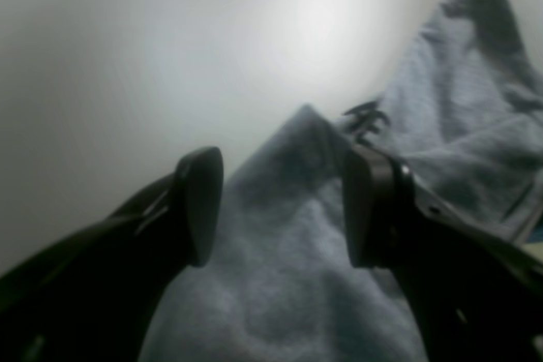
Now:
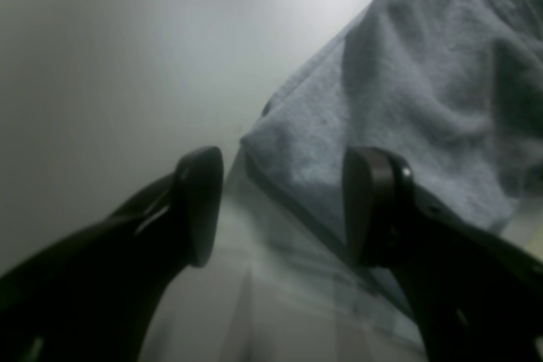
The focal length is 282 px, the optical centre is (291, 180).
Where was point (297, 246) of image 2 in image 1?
[296, 307]
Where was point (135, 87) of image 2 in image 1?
[151, 172]
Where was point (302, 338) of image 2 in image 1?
out of view
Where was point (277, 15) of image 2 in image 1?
[270, 104]
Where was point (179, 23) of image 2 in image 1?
[187, 115]
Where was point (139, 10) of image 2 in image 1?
[154, 106]
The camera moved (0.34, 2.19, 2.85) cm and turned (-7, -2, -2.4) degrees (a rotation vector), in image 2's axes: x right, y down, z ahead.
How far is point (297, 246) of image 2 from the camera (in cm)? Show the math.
In image 1: (296, 307)
Lens distortion: small
With the camera's turn undone = (296, 307) rotated by (7, 2, 2.4) degrees = (301, 268)
Parallax in y = 268 - 246 = 22 px
Pixels from centre = 268 - 180 = 88 px
Depth = (focal length * move down - pixels from centre * move ahead) / parallax = (282 * 2.19 - 88 * 2.85) / 22 = (617.58 - 250.8) / 22 = 366.78 / 22 = 16.7 cm
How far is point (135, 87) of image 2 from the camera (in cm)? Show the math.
In image 1: (151, 172)
Lens distortion: small
With the camera's turn undone = (151, 172) rotated by (7, 2, 2.4) degrees = (163, 132)
Parallax in y = 132 - 87 = 45 px
Pixels from centre = 132 - 180 = -48 px
Depth = (focal length * move down - pixels from centre * move ahead) / parallax = (282 * 2.19 - (-48) * 2.85) / 45 = (617.58 - (-136.8)) / 45 = 754.38 / 45 = 16.8 cm
